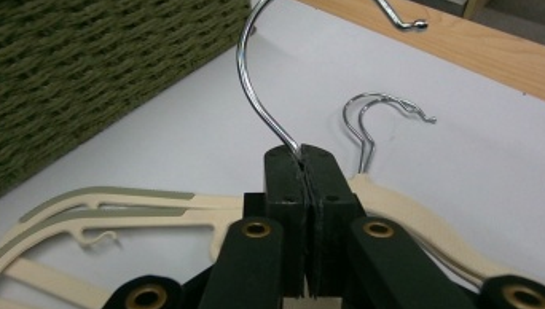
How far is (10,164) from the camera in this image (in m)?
0.236

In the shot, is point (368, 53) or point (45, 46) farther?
point (368, 53)

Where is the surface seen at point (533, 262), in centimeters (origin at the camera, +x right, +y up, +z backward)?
(13.7, -5.7, -18.4)

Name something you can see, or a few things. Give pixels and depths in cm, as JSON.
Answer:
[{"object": "green woven basket", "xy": [48, 50], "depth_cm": 21.6}]

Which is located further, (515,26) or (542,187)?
(515,26)

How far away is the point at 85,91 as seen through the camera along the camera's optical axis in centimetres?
24.8

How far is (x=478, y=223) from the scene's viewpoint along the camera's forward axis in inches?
7.87

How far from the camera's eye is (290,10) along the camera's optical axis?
354mm

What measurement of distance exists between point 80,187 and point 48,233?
0.037 metres

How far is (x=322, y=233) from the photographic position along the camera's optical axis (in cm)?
8.3

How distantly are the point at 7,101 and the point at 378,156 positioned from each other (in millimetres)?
243

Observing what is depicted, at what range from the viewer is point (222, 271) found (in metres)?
0.062

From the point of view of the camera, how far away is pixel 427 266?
2.54 inches

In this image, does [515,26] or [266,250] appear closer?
[266,250]

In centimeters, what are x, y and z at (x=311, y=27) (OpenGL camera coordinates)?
(3.7, 12.2, -33.2)

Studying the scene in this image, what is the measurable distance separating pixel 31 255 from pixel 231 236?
0.209m

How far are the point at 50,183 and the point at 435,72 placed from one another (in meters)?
0.306

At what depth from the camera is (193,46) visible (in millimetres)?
292
